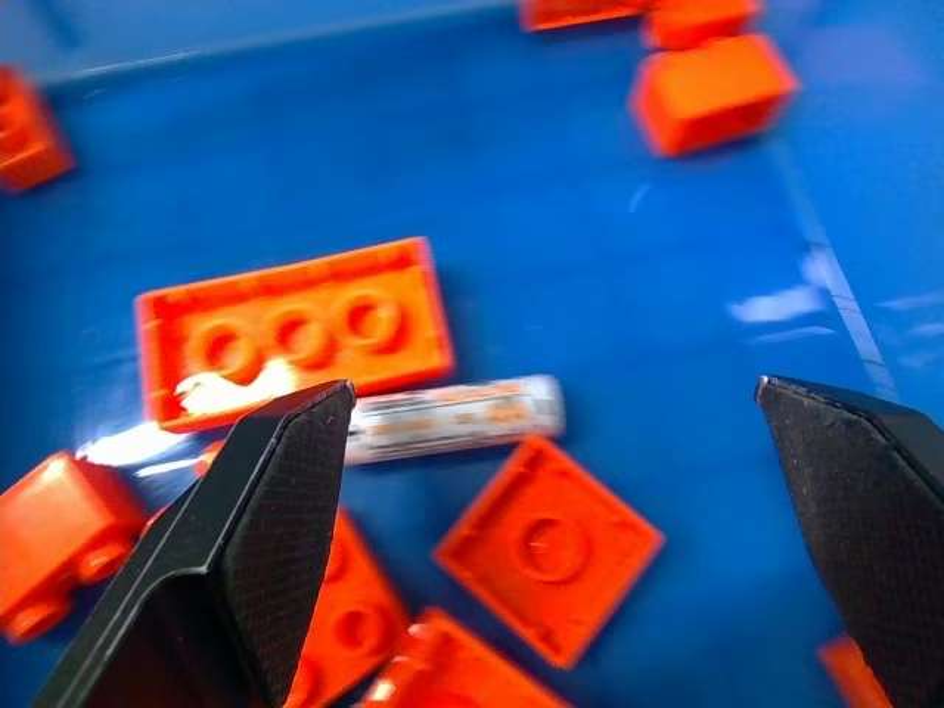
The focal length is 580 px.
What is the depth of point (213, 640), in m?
0.062
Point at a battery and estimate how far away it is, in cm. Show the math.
Position in the image: (415, 424)
Edge pixels: (448, 386), (456, 449)
Apparent size = √((456 − 448)² + (449 − 386)²) = 64 px
Physical size ≈ 1.3 cm
Distance = focal length × physical size / apparent size = 580 × 1.3 / 64 = 11.8 cm
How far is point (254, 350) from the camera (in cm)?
12.6
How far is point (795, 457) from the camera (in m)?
0.092
